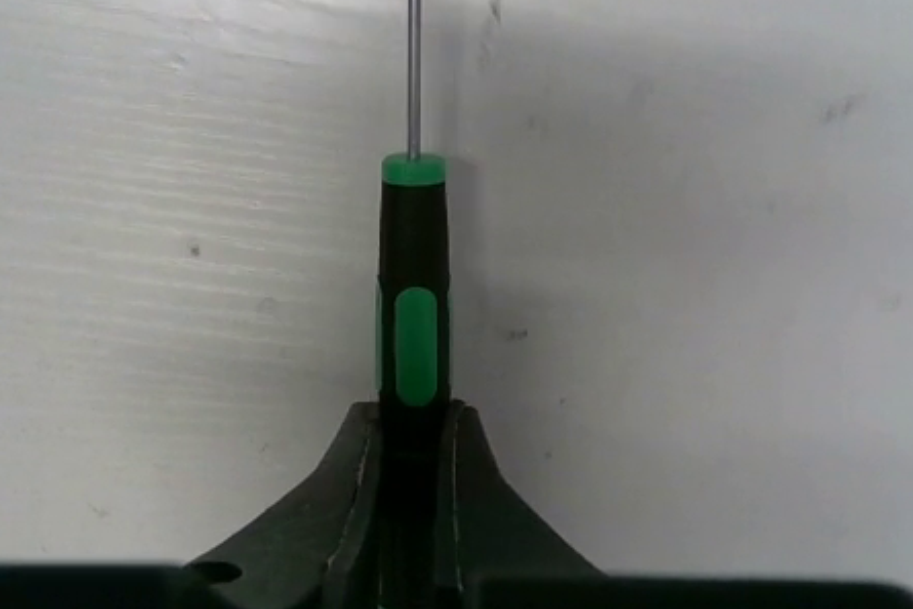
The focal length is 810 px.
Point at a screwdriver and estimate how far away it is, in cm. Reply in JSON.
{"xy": [415, 212], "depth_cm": 12.7}
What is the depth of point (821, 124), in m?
0.143
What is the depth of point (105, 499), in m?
0.165
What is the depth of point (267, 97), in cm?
13.8
